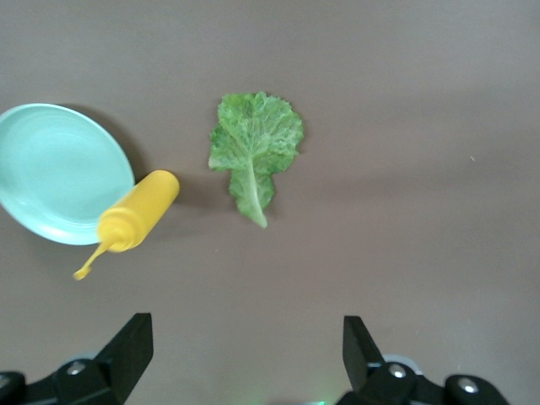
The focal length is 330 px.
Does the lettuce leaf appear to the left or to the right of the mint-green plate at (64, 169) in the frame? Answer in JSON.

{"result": "right"}

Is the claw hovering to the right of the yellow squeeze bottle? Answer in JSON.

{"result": true}

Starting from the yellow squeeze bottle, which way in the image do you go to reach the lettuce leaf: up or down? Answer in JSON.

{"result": "up"}

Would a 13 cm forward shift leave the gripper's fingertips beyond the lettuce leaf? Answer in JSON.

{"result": false}

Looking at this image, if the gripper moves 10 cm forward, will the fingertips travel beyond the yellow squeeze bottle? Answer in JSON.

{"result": false}

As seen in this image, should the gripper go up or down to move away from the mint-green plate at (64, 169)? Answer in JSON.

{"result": "down"}

